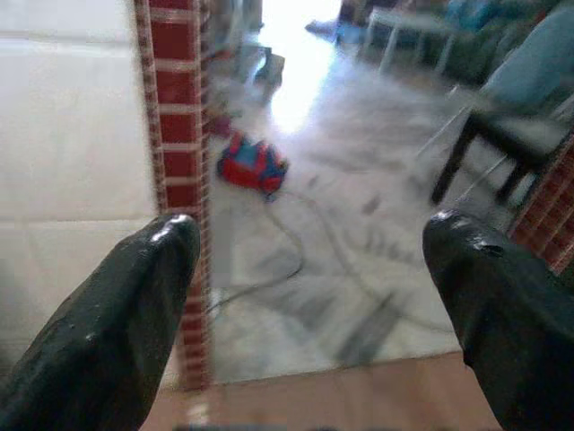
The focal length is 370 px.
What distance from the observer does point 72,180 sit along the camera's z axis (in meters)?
0.485

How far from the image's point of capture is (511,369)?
0.217 ft

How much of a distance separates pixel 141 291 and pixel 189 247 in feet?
0.090

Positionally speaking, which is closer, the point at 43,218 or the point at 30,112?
the point at 30,112

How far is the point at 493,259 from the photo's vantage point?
0.074 m

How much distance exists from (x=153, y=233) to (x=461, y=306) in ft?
0.230

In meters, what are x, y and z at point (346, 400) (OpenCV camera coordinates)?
(0.135, 0.439, 0.863)

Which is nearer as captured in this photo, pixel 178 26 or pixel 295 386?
pixel 178 26

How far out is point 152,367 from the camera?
71mm

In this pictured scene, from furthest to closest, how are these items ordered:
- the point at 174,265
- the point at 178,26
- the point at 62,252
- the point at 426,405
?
the point at 426,405
the point at 62,252
the point at 178,26
the point at 174,265

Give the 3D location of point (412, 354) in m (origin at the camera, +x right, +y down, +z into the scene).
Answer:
(0.320, 0.365, 0.957)

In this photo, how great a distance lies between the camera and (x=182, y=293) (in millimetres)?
89

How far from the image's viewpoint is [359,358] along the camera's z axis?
934 mm

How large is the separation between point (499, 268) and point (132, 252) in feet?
0.236

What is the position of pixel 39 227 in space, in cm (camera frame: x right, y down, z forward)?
(-35.3, 1.9, 51.7)

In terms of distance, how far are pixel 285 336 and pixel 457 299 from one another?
3.047 feet

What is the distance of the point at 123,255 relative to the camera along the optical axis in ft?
0.237

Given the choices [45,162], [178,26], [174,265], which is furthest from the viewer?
[45,162]

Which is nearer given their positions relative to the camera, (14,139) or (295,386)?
(14,139)

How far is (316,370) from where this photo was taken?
903 millimetres

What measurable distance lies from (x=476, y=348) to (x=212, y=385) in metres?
0.897

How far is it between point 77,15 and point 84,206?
244 mm

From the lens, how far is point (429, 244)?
10.0 centimetres
